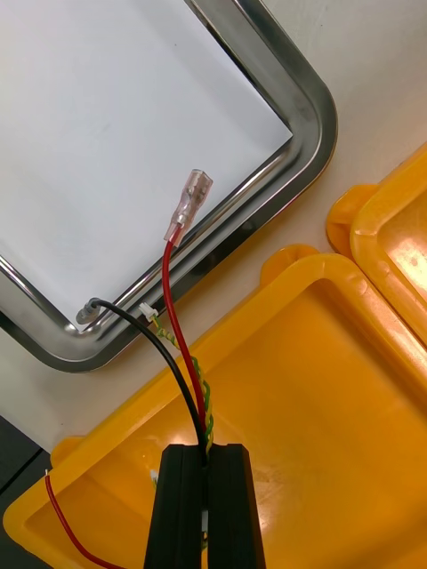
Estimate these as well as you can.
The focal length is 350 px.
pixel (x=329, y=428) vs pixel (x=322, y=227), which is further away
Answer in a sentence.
Between pixel (x=322, y=227) and pixel (x=329, y=428), the one that lies farther from the camera is pixel (x=329, y=428).
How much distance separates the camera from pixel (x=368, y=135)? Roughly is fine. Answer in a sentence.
In this image, the depth of pixel (x=368, y=135) is roughly 235mm.
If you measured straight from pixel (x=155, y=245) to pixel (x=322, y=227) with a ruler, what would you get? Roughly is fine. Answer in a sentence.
Measured point to point, pixel (x=155, y=245) and pixel (x=322, y=227) are 122mm apart.
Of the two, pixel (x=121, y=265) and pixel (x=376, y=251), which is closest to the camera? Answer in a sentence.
Measured from the camera, the closer of pixel (x=121, y=265) and pixel (x=376, y=251) is pixel (x=376, y=251).
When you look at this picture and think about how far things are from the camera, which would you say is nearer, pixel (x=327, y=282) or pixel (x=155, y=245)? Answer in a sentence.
Pixel (x=327, y=282) and pixel (x=155, y=245) differ in depth, and the closer of them is pixel (x=327, y=282).
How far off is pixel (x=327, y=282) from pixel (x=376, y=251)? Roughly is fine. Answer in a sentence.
The straight-line distance between pixel (x=376, y=251) and pixel (x=327, y=282) is 30mm.
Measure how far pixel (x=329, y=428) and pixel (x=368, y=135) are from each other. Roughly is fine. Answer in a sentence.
As the crow flies, pixel (x=329, y=428) to pixel (x=368, y=135) is 233mm.
